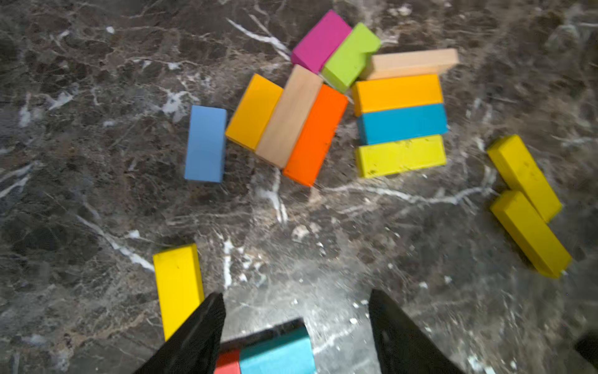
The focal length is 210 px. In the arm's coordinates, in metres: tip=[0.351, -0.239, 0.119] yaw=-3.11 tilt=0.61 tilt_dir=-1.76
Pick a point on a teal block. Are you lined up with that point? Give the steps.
Teal block: at (395, 125)
Spot straight below the gripper: (276, 254)
Offset right in the picture ~ 0.115 m
Offset up in the picture ~ 0.115 m
Picture right, in the arm's axes = (cos(yaw), sin(yaw)) = (cos(-3.11), sin(-3.11)) = (-1.000, -0.032)
Picture up, in the arm's axes = (-sin(yaw), cos(yaw)) = (0.032, -1.000)
Move = offset right * picture right + offset up * picture up = 0.115 * (-1.000, -0.032) + 0.115 * (0.032, -1.000) = (-0.111, -0.119) m
Goal = tip + move = (0.351, -0.239) + (-0.111, -0.119) = (0.240, -0.358) m
Length of the move = sqrt((-0.111)**2 + (-0.119)**2) = 0.163 m
Lined up (within 0.02 m)? 0.163 >= 0.02, so no
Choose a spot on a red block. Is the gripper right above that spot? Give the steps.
Red block: at (231, 359)
Spot straight below the gripper: (276, 254)
Offset right in the picture ~ -0.037 m
Offset up in the picture ~ -0.077 m
Picture right, in the arm's axes = (cos(yaw), sin(yaw)) = (cos(-3.11), sin(-3.11)) = (-1.000, -0.032)
Picture up, in the arm's axes = (-sin(yaw), cos(yaw)) = (0.032, -1.000)
Move = offset right * picture right + offset up * picture up = -0.037 * (-1.000, -0.032) + (-0.077) * (0.032, -1.000) = (0.035, 0.078) m
Goal = tip + move = (0.351, -0.239) + (0.035, 0.078) = (0.386, -0.161) m
Length of the move = sqrt(0.035**2 + 0.078**2) = 0.085 m
Lined up (within 0.02 m)? 0.085 >= 0.02, so no
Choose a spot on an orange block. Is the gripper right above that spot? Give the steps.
Orange block: at (314, 141)
Spot straight below the gripper: (276, 254)
Offset right in the picture ~ 0.032 m
Offset up in the picture ~ 0.098 m
Picture right, in the arm's axes = (cos(yaw), sin(yaw)) = (cos(-3.11), sin(-3.11)) = (-1.000, -0.032)
Picture up, in the arm's axes = (-sin(yaw), cos(yaw)) = (0.032, -1.000)
Move = offset right * picture right + offset up * picture up = 0.032 * (-1.000, -0.032) + 0.098 * (0.032, -1.000) = (-0.029, -0.099) m
Goal = tip + move = (0.351, -0.239) + (-0.029, -0.099) = (0.322, -0.338) m
Length of the move = sqrt((-0.029)**2 + (-0.099)**2) = 0.103 m
Lined up (within 0.02 m)? 0.103 >= 0.02, so no
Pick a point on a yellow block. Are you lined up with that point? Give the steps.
Yellow block: at (179, 285)
Spot straight below the gripper: (276, 254)
Offset right in the picture ~ -0.079 m
Offset up in the picture ~ -0.018 m
Picture right, in the arm's axes = (cos(yaw), sin(yaw)) = (cos(-3.11), sin(-3.11)) = (-1.000, -0.032)
Picture up, in the arm's axes = (-sin(yaw), cos(yaw)) = (0.032, -1.000)
Move = offset right * picture right + offset up * picture up = -0.079 * (-1.000, -0.032) + (-0.018) * (0.032, -1.000) = (0.078, 0.021) m
Goal = tip + move = (0.351, -0.239) + (0.078, 0.021) = (0.429, -0.218) m
Length of the move = sqrt(0.078**2 + 0.021**2) = 0.081 m
Lined up (within 0.02 m)? 0.081 >= 0.02, so no
